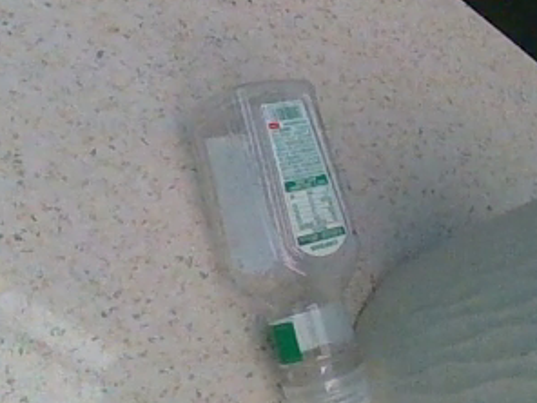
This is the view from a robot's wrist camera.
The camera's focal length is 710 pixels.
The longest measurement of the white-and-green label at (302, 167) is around eight centimetres.
